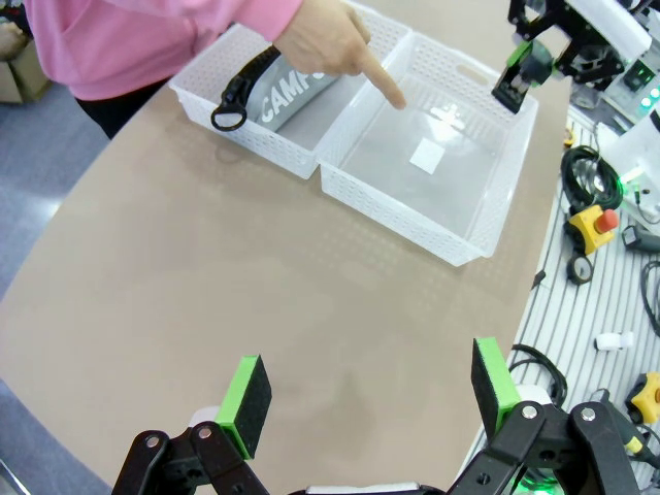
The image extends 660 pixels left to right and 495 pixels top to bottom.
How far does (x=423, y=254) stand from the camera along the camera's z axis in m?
0.44

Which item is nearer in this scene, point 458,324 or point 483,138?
point 458,324

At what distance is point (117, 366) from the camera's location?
358 mm

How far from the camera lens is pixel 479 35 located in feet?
2.00

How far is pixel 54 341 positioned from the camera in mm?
354

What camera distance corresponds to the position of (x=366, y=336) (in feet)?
1.32

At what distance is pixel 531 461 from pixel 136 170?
1.645 ft

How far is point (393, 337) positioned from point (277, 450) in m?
0.17

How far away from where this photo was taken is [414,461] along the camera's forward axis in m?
0.36

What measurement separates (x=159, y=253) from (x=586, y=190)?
795mm

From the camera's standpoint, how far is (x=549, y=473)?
1.454 ft

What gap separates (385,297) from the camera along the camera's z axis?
0.42 metres

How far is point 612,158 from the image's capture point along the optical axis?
672 millimetres

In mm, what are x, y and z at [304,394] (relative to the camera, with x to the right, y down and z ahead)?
(-28, 147, 374)

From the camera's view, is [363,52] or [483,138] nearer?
[363,52]

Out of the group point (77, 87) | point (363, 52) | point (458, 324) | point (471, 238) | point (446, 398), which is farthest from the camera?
point (77, 87)

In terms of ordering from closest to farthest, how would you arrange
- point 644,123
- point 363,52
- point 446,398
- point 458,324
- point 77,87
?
point 363,52
point 446,398
point 458,324
point 77,87
point 644,123

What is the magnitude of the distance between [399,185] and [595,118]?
88.45 inches

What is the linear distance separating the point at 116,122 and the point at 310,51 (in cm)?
49.5

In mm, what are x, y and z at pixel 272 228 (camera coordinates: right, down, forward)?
(-68, -30, 432)

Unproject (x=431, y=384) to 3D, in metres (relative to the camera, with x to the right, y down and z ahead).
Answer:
(0.111, 0.145, 0.390)

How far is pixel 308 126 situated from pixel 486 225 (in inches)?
10.34

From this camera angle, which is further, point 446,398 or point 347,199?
point 347,199
